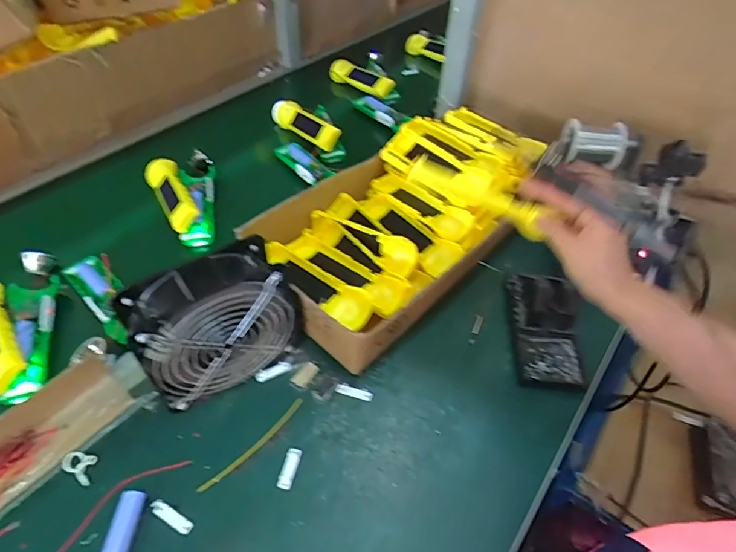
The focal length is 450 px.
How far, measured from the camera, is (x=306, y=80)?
1.100m

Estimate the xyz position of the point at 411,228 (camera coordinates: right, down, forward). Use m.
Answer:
(0.060, -0.065, 0.615)

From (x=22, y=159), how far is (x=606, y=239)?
859 mm

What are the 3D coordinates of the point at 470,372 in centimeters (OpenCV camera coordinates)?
(12.1, 11.3, 53.0)

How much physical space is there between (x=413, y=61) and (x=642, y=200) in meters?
0.744

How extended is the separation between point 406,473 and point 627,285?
27.7 cm

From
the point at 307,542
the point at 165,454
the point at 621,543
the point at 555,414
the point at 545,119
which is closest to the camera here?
the point at 621,543

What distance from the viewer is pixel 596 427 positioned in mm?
644

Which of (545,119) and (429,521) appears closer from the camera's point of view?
(429,521)

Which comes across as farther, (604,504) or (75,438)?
(604,504)

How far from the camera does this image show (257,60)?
1038 millimetres

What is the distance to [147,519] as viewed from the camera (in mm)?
406

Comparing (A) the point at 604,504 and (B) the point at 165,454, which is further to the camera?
(A) the point at 604,504

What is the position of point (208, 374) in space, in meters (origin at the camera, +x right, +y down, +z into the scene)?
(-0.159, 0.098, 0.451)

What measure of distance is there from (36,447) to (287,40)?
3.075 feet

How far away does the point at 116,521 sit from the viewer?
1.281 feet

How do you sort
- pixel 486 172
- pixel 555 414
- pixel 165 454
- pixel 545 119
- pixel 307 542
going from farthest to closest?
pixel 545 119 → pixel 486 172 → pixel 555 414 → pixel 165 454 → pixel 307 542

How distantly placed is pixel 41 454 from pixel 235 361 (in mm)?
199

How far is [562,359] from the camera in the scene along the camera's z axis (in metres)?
0.533

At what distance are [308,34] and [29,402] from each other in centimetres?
98.8

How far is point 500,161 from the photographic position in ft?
2.180

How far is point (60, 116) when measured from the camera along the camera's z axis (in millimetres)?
742

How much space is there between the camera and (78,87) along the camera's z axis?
74.4 centimetres
